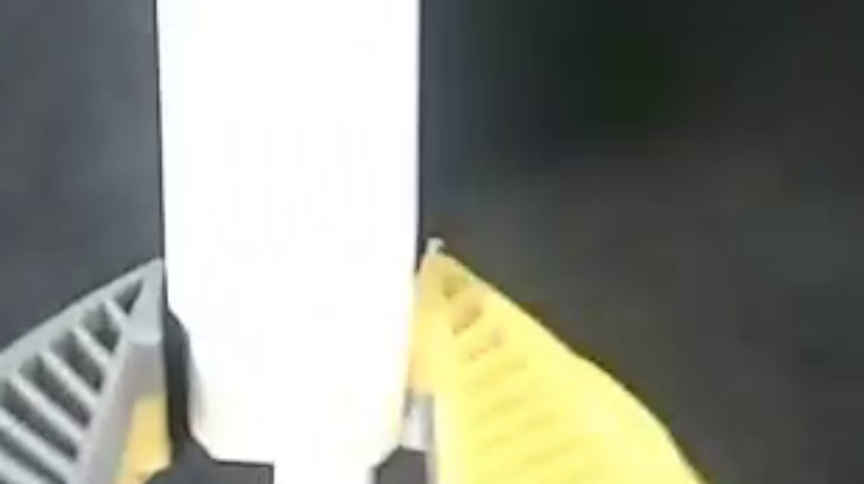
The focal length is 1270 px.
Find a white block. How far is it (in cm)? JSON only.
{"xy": [292, 152], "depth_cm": 11.1}
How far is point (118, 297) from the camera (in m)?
0.119
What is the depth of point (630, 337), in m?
0.144
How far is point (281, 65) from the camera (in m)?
0.110
